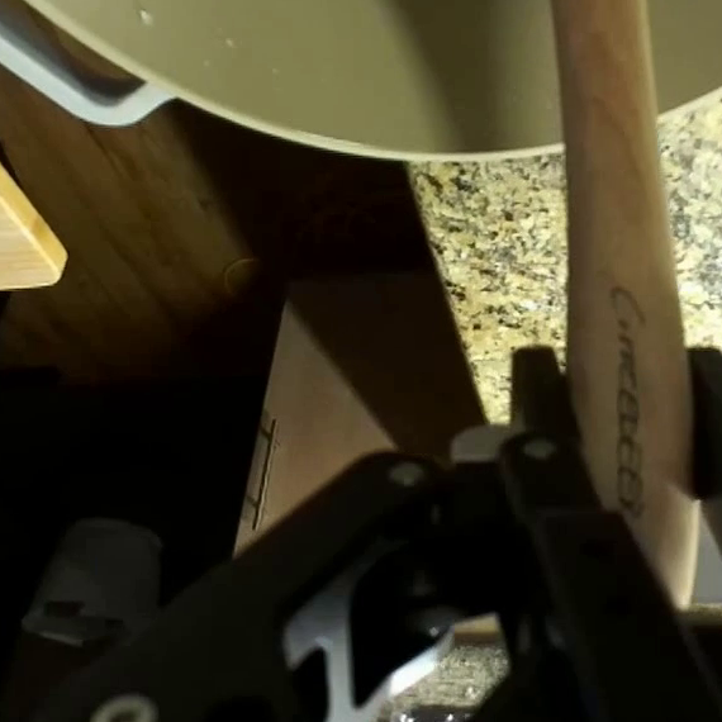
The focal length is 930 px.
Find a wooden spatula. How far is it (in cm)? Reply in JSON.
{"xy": [626, 338], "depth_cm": 15.4}
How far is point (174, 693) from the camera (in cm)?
8.5
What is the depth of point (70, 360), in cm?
236.4
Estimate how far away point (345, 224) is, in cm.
185.0
